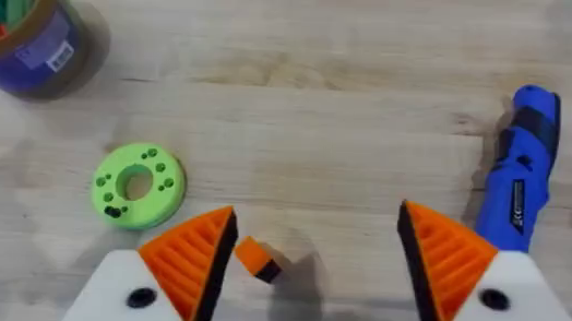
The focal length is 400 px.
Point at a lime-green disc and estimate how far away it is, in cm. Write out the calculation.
Location: (138, 158)
Edge pixels: (105, 219), (169, 155)
Size in pixels = √((169 - 105)² + (219 - 155)²) = 91 px
Real size ≈ 8.7 cm
Distance from the camera = focal length · real size / size in pixels = 400 · 8.7 / 91 = 38.2 cm
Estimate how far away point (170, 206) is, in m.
0.393
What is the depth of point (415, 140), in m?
0.421
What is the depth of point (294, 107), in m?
0.437
